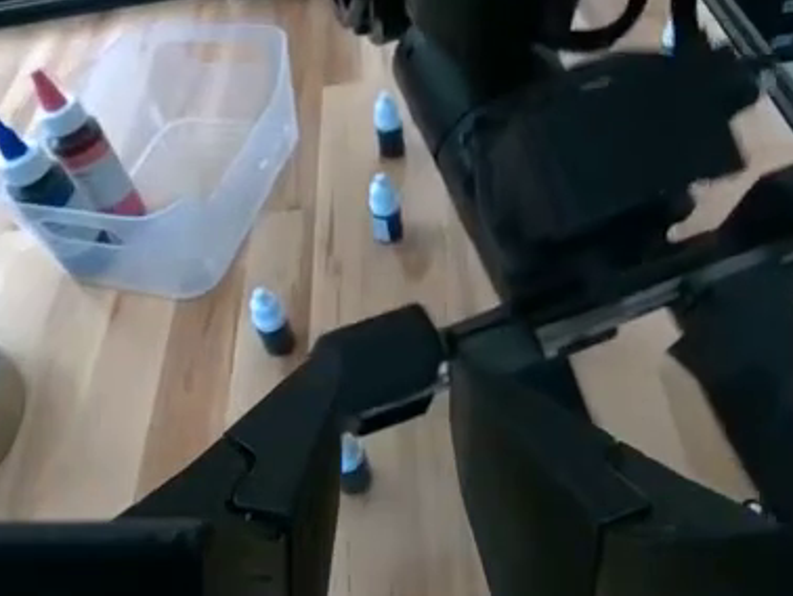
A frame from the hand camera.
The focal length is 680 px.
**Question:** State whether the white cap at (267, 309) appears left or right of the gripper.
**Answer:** Left

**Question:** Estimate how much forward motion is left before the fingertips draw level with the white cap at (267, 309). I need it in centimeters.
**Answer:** 24.8 centimeters

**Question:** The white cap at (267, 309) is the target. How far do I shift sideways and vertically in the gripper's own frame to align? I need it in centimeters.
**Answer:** 5.4 centimeters left; 9.2 centimeters down

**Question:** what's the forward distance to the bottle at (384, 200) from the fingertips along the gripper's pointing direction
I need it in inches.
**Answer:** 12.4 inches

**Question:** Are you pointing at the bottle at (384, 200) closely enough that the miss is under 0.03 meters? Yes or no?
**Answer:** No

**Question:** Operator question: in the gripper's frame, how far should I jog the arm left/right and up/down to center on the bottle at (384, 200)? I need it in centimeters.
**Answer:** 1.3 centimeters right; 4.7 centimeters down

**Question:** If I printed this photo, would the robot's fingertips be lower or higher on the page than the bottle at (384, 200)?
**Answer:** Lower

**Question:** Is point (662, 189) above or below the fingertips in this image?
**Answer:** Above

